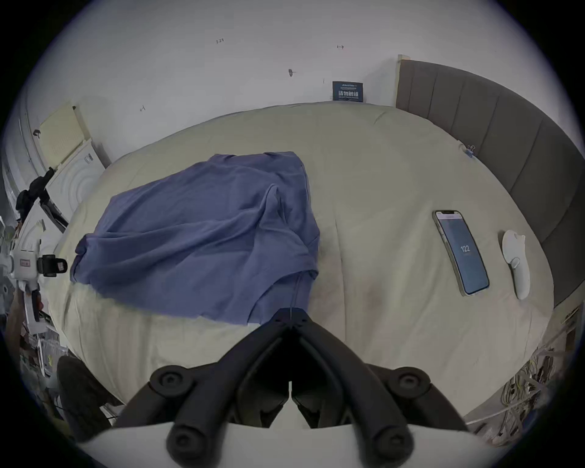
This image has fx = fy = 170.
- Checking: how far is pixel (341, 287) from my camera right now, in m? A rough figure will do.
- 0.18 m
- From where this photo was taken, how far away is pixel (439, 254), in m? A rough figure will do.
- 0.18 m
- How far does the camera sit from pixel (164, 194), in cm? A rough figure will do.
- 27 cm
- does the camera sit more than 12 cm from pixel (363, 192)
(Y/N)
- Y
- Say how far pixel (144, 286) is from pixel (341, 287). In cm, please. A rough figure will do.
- 26 cm
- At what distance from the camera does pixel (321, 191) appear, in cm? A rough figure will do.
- 27 cm
